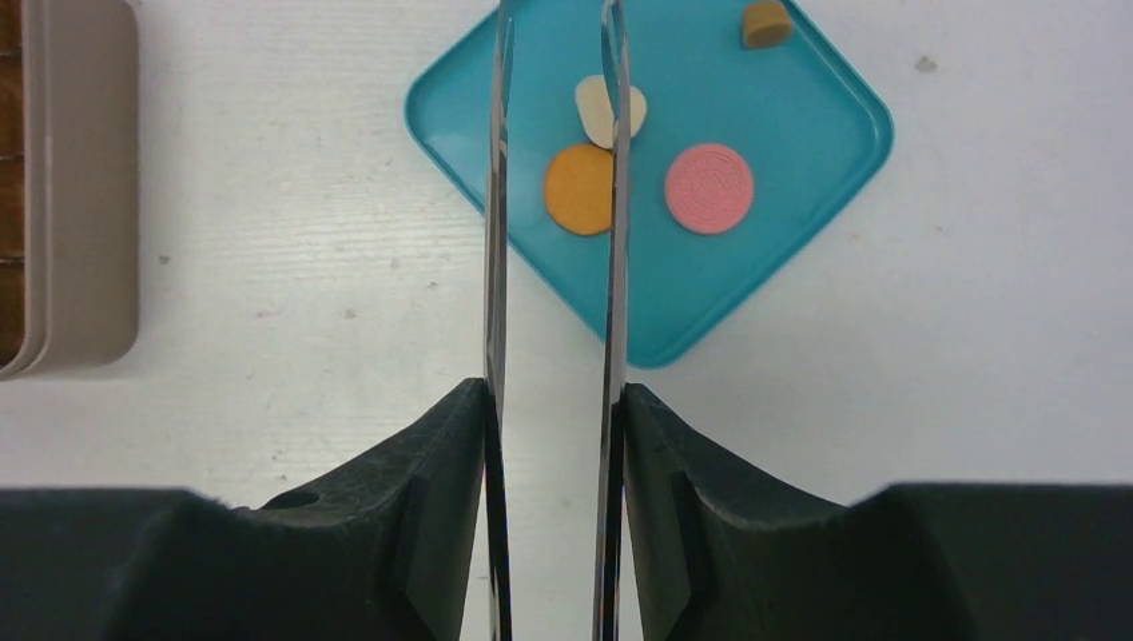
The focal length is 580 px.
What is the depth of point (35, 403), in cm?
28.2
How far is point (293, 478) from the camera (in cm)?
29.0
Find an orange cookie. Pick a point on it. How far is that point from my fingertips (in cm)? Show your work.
Where the fingertips would meet: pixel (550, 390), depth ≈ 14.9 cm
Orange cookie: pixel (580, 170), depth ≈ 28.1 cm
Forward = object depth − fingertip depth = 28.1 − 14.9 = 13.2 cm
Right of the fingertips ≈ 1.2 cm
Down from the fingertips ≈ -9.1 cm
Straight-line distance = √(forward² + right² + down²) = √(13.2² + 1.2² + (-9.1)²) = 16.1 cm
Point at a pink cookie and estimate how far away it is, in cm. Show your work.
Pixel: (710, 183)
Edges: (710, 143), (710, 233)
Size in the image = 233 − 143 = 90 px
Actual size ≈ 4.4 cm
Distance = focal length × actual size ÷ size in the image = 580 × 4.4 ÷ 90 = 28.4 cm
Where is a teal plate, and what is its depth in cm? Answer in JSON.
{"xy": [780, 103], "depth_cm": 29.4}
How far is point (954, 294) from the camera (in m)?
0.304
